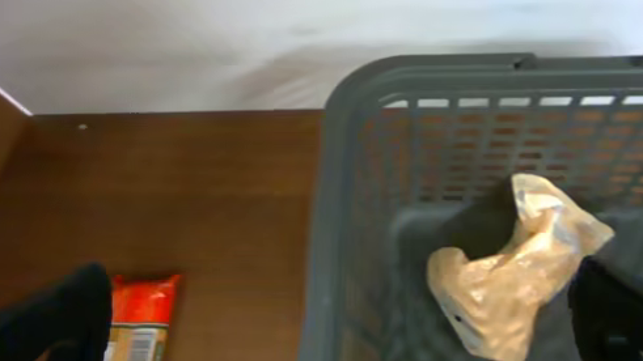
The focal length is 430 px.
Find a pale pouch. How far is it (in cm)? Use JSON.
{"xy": [493, 291], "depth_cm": 44.5}
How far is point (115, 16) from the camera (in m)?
0.544
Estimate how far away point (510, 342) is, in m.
0.447
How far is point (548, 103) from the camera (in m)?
0.395
